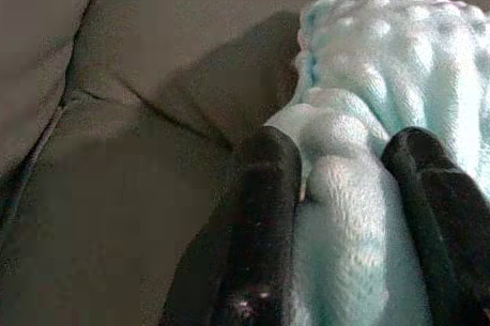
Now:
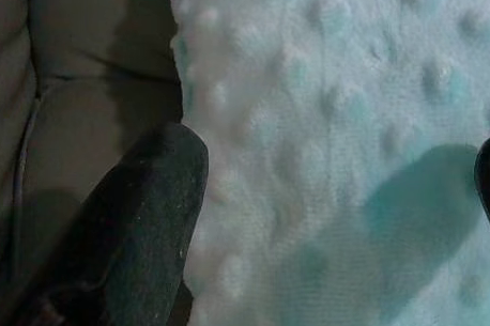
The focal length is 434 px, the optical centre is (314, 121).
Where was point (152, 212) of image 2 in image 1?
on the gripper
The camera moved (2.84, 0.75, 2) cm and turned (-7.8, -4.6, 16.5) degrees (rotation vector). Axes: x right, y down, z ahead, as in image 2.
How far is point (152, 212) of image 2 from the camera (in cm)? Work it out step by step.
Same point in image 1: it moves with the camera, so can't triangulate
Depth ≈ 7.2 cm
